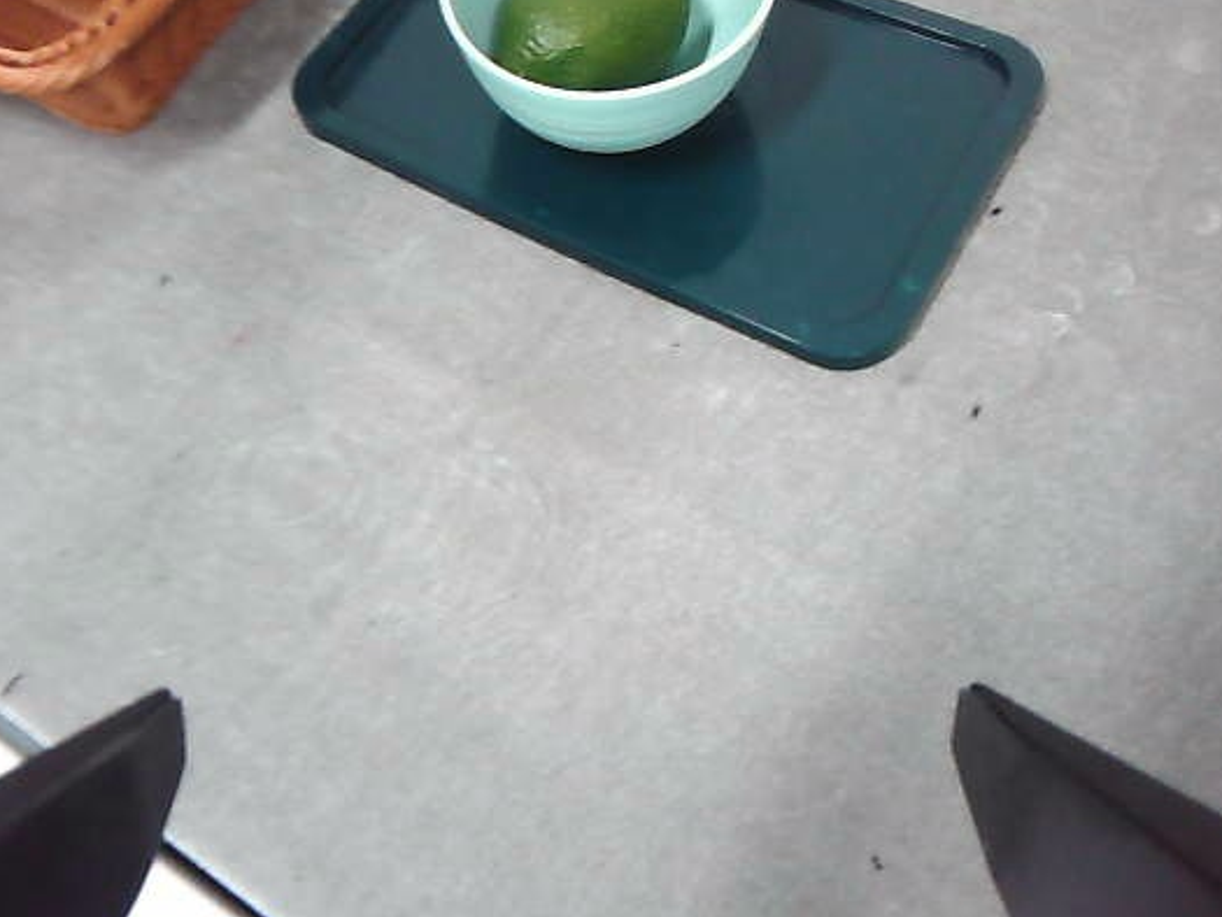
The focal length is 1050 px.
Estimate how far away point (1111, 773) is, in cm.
9.8
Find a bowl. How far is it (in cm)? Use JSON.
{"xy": [608, 115], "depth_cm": 35.4}
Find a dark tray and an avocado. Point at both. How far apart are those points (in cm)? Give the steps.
Dark tray: at (827, 173), depth ≈ 39.5 cm
Avocado: at (594, 12), depth ≈ 36.8 cm
Difference in the image plane ≈ 10.1 cm
Depth difference = 39.5 - 36.8 = 2.7 cm
Distance = √(difference in the image plane² + depth difference²) = √(10.1² + 2.7²) = 10.5 cm
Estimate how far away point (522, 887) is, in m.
0.30
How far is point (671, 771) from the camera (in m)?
0.31
